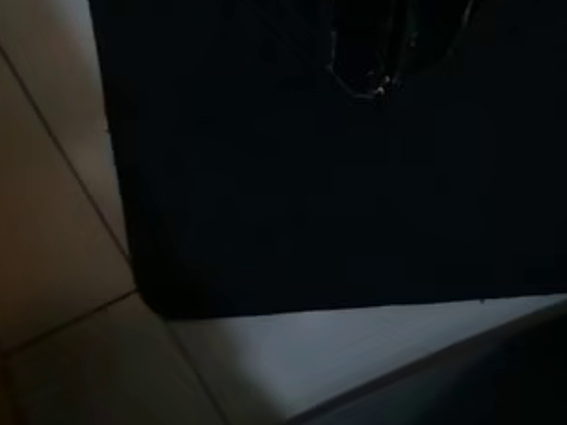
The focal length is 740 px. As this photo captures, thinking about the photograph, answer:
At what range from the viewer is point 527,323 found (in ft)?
2.29

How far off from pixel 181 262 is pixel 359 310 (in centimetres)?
18.2

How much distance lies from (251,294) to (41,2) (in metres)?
0.34

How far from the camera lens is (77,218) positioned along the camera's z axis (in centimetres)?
74.6

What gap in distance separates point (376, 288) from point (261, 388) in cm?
16.4

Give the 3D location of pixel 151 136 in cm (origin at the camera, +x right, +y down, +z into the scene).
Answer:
(-12.6, -7.3, 70.7)

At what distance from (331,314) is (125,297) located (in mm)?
211

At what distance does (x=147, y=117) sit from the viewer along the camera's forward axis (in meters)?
0.70

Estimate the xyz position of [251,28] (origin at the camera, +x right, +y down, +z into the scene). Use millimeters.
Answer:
(-29, -167, 663)

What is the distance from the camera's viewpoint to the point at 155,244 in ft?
2.42

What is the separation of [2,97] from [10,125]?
0.03 m

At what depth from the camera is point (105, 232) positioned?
0.75m

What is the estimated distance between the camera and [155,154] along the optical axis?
71.2 centimetres

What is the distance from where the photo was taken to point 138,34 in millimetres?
682

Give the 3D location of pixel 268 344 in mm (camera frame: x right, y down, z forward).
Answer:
(-15, 132, 751)

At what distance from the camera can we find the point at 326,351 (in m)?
0.74

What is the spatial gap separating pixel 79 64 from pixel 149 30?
0.08 meters

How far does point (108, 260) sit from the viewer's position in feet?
2.47
